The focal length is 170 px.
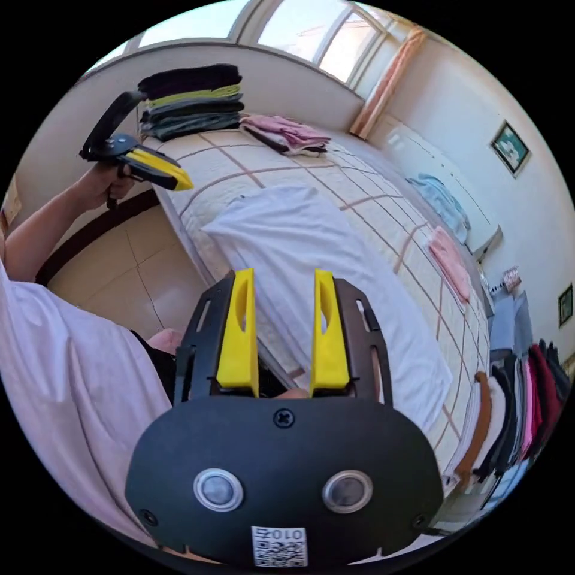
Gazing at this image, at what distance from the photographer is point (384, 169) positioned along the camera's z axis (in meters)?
0.904

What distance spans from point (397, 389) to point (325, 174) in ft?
1.926

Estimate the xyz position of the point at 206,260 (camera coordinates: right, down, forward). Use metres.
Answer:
(-0.147, -0.061, 0.281)

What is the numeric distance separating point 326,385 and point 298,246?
234 millimetres

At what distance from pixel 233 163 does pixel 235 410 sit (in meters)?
0.476

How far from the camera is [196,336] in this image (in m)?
0.074

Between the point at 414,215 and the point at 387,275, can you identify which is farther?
the point at 414,215

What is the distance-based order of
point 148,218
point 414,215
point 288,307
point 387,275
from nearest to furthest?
1. point 288,307
2. point 387,275
3. point 414,215
4. point 148,218

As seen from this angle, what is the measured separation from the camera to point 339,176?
0.477 m

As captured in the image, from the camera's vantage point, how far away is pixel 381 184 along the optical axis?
634 mm

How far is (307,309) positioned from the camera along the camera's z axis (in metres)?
0.235

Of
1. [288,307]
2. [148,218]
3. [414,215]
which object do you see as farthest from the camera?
[148,218]

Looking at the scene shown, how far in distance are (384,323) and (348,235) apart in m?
0.184

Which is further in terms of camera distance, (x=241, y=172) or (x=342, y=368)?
(x=241, y=172)

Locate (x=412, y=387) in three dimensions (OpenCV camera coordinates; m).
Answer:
(0.221, 0.166, 0.219)

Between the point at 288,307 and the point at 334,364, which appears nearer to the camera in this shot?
the point at 334,364

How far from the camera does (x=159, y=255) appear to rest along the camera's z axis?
790 mm

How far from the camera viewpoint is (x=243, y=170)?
0.325 metres

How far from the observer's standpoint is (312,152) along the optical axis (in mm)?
482

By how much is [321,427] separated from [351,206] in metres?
0.474

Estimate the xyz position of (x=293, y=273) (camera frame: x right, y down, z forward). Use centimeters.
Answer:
(0.9, -3.0, 24.4)

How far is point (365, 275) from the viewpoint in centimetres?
28.6

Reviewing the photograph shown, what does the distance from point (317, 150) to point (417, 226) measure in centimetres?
50.9
